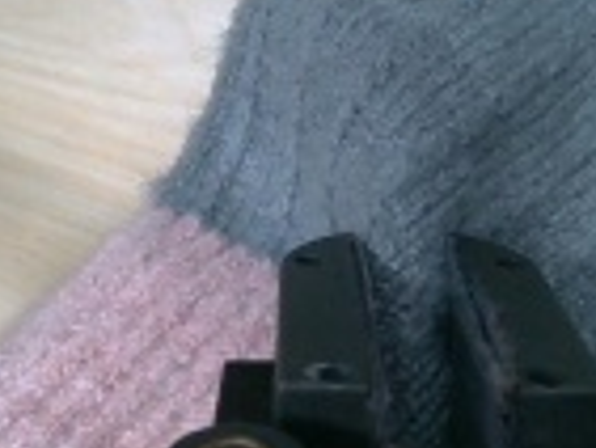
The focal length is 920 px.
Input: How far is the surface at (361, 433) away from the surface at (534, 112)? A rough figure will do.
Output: ~5 cm
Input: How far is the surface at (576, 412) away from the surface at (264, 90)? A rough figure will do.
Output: ~6 cm
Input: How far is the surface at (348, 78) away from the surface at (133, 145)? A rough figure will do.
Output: ~10 cm
